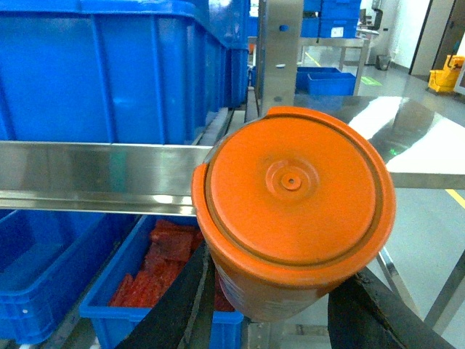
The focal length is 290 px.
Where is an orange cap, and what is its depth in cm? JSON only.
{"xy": [294, 201], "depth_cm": 6.3}
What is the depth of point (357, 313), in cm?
7.2
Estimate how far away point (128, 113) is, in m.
0.350
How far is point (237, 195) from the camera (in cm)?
6.4
